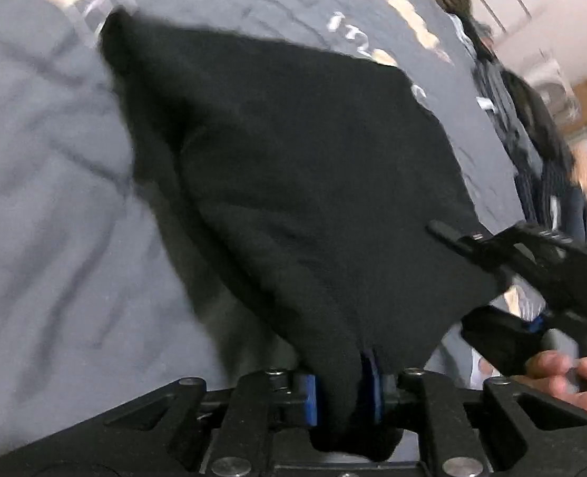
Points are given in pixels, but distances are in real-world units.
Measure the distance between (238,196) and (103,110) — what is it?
85 mm

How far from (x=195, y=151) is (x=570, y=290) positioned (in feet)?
0.749

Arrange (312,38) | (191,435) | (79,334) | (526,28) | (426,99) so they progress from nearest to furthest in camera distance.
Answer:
1. (191,435)
2. (79,334)
3. (312,38)
4. (426,99)
5. (526,28)

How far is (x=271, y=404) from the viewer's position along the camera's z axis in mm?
92

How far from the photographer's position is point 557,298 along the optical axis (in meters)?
0.212

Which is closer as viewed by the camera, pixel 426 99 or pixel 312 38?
pixel 312 38

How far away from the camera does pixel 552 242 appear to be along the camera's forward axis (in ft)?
0.671

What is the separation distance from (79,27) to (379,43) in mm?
421

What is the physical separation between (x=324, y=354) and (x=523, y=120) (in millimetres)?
879

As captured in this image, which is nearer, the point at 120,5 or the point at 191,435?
the point at 191,435

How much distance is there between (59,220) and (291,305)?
0.331ft

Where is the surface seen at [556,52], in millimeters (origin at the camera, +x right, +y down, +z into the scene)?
(1340, -1019, 1570)

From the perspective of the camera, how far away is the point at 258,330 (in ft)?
0.607

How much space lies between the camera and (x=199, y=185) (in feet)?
0.538

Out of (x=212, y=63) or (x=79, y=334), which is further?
(x=212, y=63)

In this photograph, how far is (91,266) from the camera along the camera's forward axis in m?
0.145

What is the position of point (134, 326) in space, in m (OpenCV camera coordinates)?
(-0.065, 0.034, 0.147)

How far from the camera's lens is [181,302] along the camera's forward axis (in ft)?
0.541

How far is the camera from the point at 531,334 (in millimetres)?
228

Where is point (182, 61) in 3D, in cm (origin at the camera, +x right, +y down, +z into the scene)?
(-5.6, -8.5, 17.2)

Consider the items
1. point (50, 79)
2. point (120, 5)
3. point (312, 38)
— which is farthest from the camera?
point (312, 38)

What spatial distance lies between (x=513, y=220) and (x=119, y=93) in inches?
23.32

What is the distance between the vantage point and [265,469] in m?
0.060
